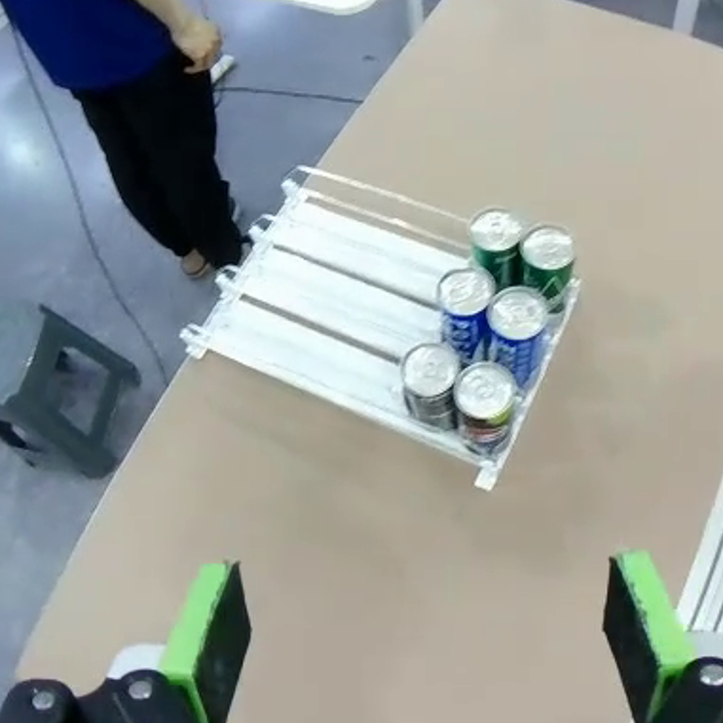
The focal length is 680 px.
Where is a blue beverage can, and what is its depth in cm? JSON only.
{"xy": [520, 308], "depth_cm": 59.1}
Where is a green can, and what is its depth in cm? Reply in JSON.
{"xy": [549, 255], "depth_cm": 61.4}
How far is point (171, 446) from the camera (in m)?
0.714
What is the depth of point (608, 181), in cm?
81.8
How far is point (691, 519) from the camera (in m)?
0.641
